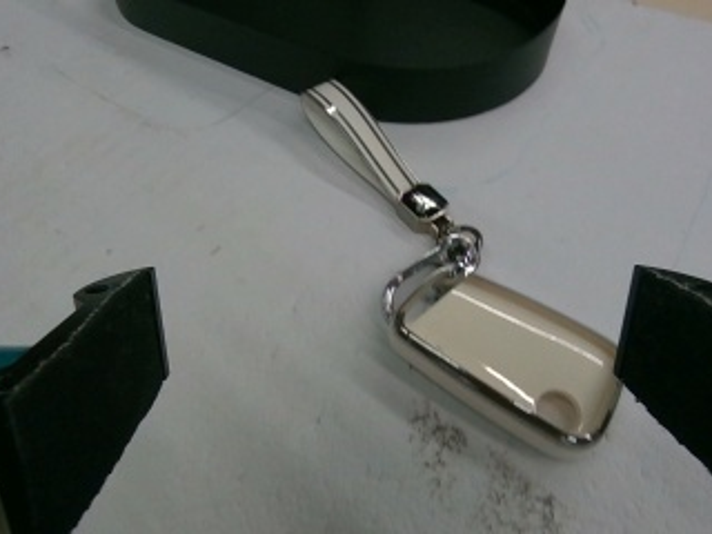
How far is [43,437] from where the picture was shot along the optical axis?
5.9 centimetres

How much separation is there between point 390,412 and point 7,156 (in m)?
0.216

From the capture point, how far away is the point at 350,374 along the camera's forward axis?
15.9 cm

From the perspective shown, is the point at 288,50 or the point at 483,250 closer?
the point at 483,250

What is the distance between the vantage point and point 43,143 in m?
0.229

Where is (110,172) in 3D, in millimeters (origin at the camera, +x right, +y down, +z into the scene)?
(-113, -44, 218)

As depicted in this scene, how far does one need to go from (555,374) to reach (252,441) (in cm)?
9.3

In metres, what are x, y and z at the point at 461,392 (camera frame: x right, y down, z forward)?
(0.031, 0.037, 0.143)

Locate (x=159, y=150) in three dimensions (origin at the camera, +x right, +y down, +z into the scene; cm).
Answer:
(-9.4, -5.6, 22.6)

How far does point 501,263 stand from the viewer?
18.5 cm

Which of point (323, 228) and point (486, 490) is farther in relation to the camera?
point (323, 228)

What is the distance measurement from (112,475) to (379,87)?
7.26 inches

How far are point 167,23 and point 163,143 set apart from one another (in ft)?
0.298

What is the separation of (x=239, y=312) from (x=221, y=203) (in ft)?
0.184

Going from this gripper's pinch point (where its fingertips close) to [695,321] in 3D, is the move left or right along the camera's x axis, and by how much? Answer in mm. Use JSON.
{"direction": "right", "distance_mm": 48}

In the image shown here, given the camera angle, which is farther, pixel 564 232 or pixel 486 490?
pixel 564 232

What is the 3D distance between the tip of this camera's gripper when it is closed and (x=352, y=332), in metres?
0.058

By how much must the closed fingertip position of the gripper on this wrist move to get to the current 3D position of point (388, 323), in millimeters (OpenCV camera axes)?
(6, 13, 49)

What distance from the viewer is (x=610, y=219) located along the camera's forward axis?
196 mm

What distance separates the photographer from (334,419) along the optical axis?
150 mm

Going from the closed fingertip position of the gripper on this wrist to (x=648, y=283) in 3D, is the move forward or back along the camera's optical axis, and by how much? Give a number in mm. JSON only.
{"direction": "back", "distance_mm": 27}

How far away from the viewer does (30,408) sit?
57 millimetres

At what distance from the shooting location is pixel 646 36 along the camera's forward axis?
27.4 cm

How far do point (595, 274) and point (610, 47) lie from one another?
0.160 m

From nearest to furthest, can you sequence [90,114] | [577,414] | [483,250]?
[577,414]
[483,250]
[90,114]

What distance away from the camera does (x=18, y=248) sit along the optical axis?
19.0 cm

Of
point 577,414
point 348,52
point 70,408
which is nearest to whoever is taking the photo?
point 70,408
